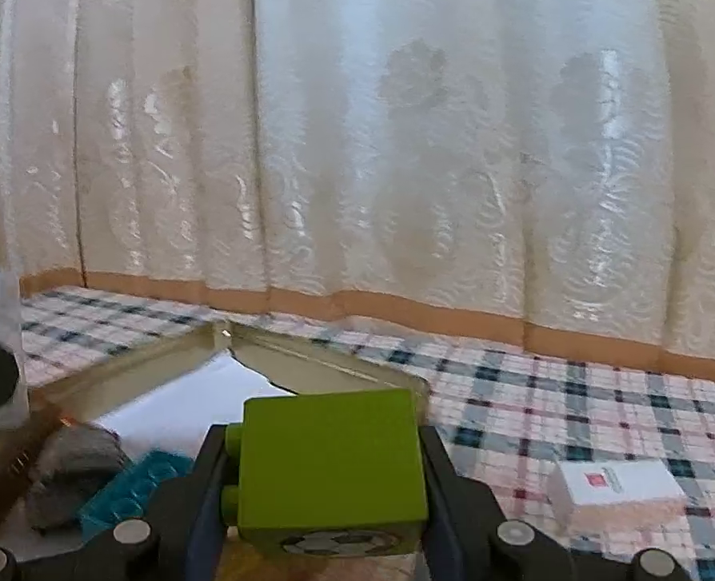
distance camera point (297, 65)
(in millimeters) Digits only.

464

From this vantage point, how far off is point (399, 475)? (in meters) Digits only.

0.094

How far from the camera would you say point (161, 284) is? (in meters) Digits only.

0.609

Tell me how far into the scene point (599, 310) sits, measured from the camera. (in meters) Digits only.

0.445

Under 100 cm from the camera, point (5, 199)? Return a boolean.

True

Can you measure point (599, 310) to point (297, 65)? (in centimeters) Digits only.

38.9

